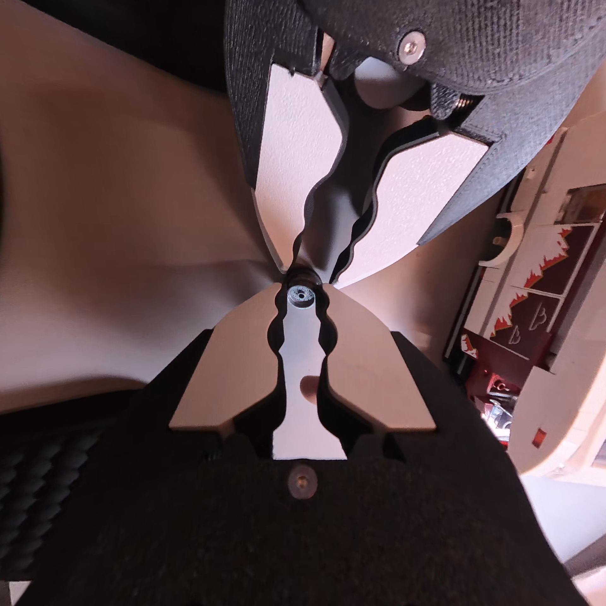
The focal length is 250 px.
How far is point (260, 399) from where the picture was taken in centimetres? Digits only.
Answer:
6.9
what is distance of point (325, 414) to the camera
Use centimetres. Digits only.
Answer:
7.4
Estimate depth: point (395, 164). Use centimetres. Digits only.
Answer:
8.6
How far into the scene is point (148, 464), counting from the camera in centimetres? Digits only.
Answer:
5.6
